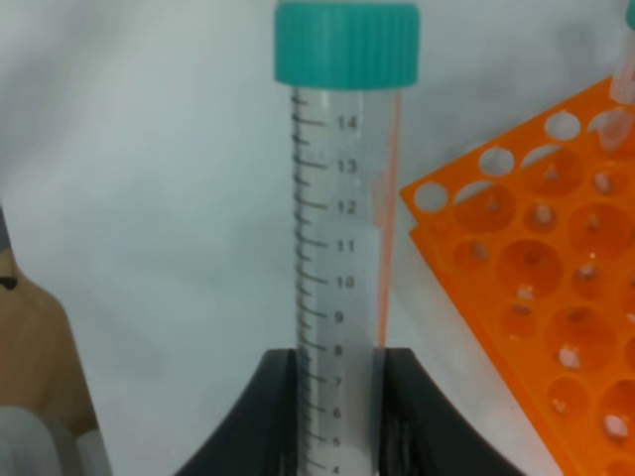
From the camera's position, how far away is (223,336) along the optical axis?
34.9cm

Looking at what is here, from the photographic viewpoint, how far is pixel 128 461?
33.9 centimetres

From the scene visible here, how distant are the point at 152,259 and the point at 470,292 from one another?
0.20m

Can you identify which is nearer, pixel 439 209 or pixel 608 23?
pixel 439 209

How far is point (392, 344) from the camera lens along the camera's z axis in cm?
32.6

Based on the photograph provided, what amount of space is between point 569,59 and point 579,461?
21.4 centimetres

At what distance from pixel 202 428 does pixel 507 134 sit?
0.22m

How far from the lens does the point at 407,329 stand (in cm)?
32.7

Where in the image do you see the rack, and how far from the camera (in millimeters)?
[541, 268], 279 millimeters

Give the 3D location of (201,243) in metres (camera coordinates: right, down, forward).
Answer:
(-0.072, 0.003, 0.372)

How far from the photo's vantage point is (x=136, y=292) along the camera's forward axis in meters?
0.37

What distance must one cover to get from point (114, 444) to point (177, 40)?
0.856ft

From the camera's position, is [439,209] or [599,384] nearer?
[599,384]

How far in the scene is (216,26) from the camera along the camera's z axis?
0.41m

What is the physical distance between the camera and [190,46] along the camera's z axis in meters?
0.41

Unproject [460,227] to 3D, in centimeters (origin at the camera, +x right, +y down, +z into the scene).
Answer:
(6.6, -0.5, 28.5)

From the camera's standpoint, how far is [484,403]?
0.31m

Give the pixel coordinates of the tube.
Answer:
(336, 217)

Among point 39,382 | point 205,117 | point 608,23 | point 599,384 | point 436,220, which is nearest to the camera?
point 599,384
